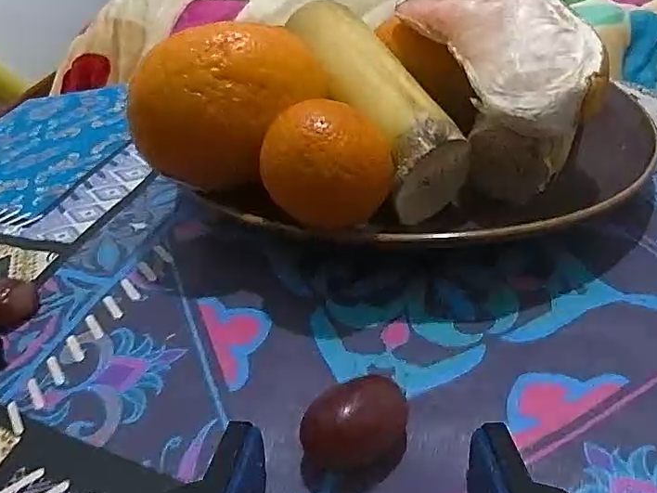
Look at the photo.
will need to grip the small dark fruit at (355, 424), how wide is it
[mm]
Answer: Close to 24 mm.
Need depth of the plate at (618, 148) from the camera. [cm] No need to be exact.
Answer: It's 20 cm away.
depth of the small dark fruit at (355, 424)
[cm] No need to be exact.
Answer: 12 cm, roughly.
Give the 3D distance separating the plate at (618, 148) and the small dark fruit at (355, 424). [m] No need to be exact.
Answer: I get 0.15 m.
